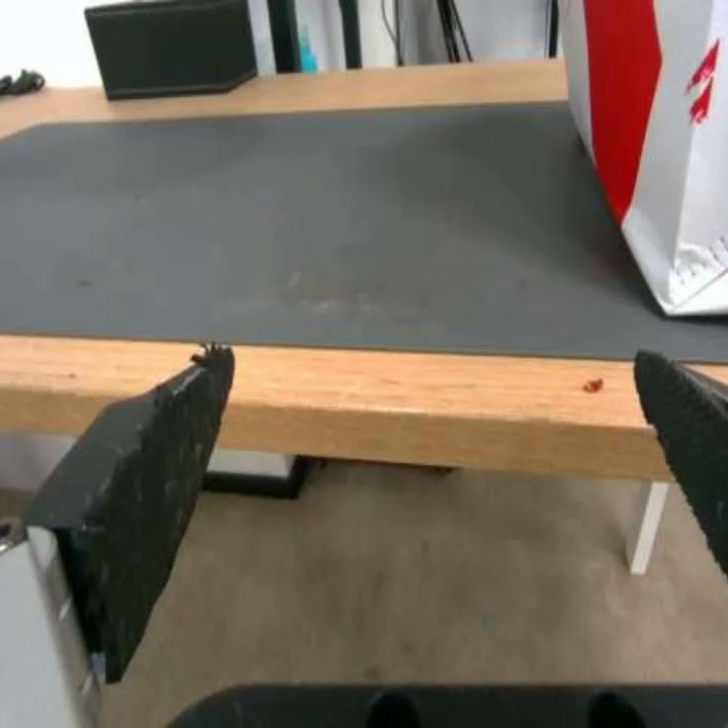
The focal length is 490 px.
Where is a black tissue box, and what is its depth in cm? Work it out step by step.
Pixel: (167, 47)
Edge pixels: (95, 53), (253, 41)
Span in pixels = √((253 − 95)² + (53 − 41)²) = 158 px
Actual span ≈ 22.8 cm
Depth = focal length × actual span ÷ span in pixels = 490 × 22.8 ÷ 158 = 70.7 cm
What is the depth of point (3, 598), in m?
0.07
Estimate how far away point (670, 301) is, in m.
0.25
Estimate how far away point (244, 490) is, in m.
1.31
